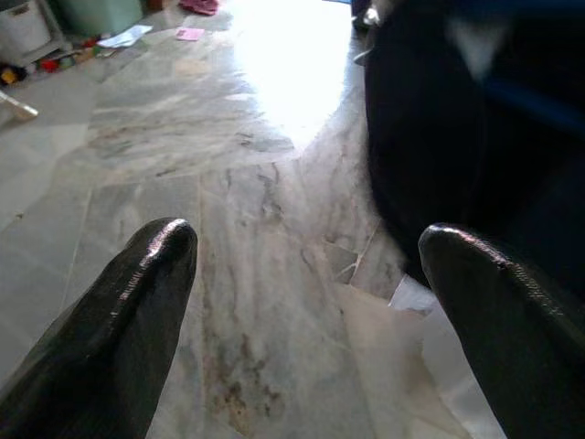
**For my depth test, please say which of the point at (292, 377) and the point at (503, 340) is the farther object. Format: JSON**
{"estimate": "point at (292, 377)"}

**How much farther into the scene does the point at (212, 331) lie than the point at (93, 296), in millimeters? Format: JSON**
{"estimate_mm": 739}

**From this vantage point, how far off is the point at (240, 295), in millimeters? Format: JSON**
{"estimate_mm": 862}

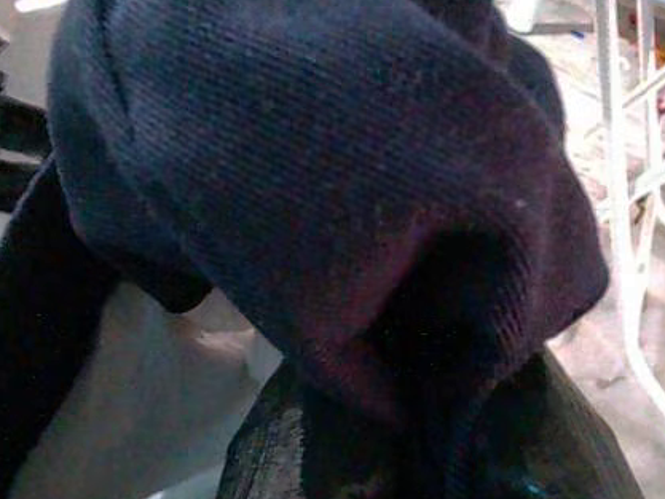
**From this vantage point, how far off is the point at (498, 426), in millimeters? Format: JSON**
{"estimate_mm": 59}

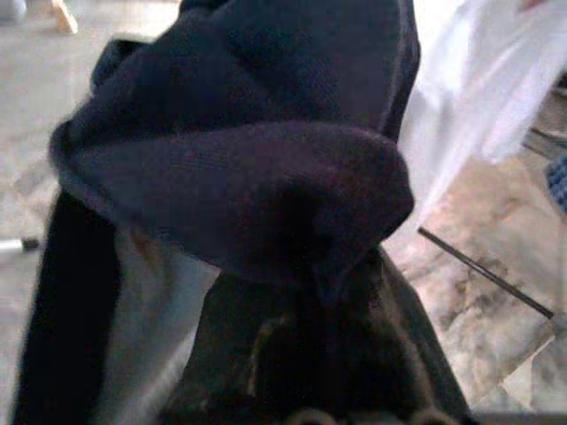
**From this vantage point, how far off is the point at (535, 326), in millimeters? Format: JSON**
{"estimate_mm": 846}

